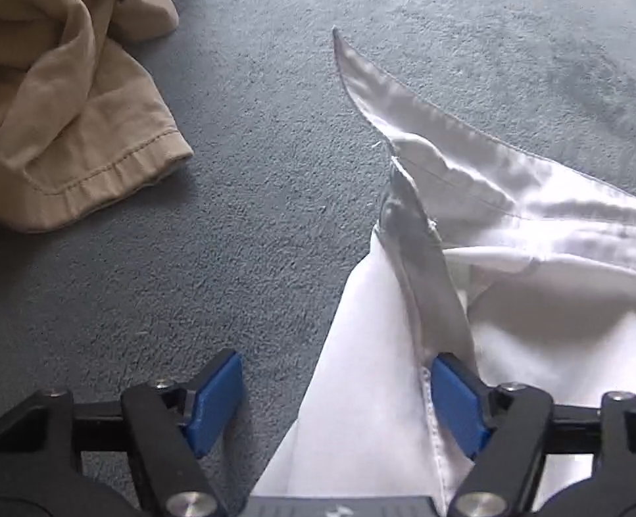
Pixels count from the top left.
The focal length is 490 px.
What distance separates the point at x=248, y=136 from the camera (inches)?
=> around 8.6 in
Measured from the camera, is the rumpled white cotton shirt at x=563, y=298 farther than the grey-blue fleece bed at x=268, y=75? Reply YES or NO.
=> NO
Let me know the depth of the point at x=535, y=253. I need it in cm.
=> around 18.0 cm
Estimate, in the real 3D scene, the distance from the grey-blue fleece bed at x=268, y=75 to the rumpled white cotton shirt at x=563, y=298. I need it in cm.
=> around 17.9 cm
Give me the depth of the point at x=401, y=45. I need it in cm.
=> around 28.6 cm
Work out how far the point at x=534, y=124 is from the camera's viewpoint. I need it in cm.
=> around 26.7 cm
